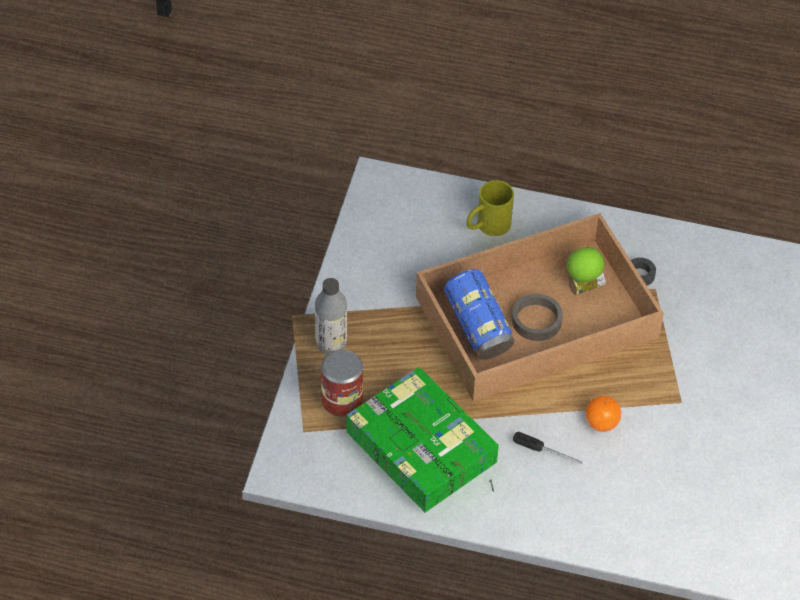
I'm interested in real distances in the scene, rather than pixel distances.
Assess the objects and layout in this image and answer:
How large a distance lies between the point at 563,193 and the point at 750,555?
5.565 feet

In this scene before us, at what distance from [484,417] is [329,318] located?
331 millimetres

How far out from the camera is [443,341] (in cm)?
388.3

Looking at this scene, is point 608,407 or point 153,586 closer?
point 608,407

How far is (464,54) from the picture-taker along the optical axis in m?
5.45

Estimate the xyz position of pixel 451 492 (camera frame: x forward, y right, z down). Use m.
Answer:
(3.693, 0.090, 0.337)

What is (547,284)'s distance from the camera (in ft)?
13.09

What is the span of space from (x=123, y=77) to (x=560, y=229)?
1777 millimetres

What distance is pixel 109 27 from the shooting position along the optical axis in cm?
548.7

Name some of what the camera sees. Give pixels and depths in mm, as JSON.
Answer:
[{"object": "mug", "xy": [493, 209], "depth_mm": 4002}, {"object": "screwdriver", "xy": [537, 445], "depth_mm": 3745}]

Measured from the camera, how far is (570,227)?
3.99m

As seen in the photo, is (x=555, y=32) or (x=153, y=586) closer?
(x=153, y=586)

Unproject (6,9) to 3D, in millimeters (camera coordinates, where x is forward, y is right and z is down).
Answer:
(5520, -1029, -760)

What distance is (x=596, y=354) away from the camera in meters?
3.87

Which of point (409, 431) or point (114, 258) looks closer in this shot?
point (409, 431)

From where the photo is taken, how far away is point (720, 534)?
3661 millimetres

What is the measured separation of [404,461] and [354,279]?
463 mm

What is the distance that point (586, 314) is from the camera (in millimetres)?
3946
